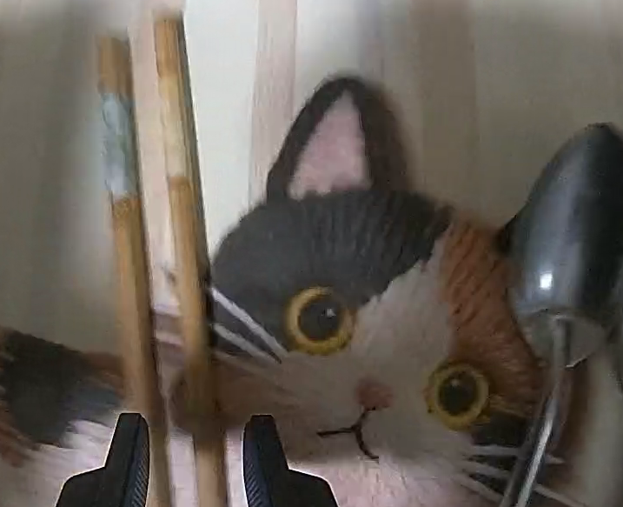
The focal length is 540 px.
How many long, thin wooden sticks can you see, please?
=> There are two long, thin wooden sticks.
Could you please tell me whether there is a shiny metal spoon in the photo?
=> Yes, there is a shiny metal spoon on the right side.
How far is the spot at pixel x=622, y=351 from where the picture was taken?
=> Approximately 0.099 m.
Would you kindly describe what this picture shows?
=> The picture shows a calico cat figure with yellow eyes, with a pair of thin wooden sticks on the left, a metal spoon on the right, and dark gripper fingertips at the bottom, all against a pale, softly striped background.
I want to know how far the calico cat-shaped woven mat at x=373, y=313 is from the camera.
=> 0.109 m or so.
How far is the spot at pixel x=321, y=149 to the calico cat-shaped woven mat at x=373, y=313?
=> It comes to 0.036 m.
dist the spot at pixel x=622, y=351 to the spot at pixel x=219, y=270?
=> Looks like 0.090 m.
